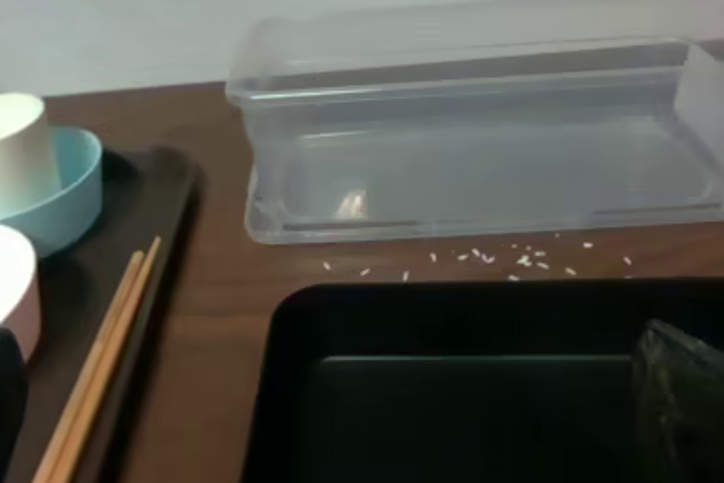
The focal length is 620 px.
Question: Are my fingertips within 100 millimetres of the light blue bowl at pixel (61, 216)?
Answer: no

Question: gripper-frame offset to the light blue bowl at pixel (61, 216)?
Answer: left by 160 millimetres / down by 122 millimetres / forward by 259 millimetres

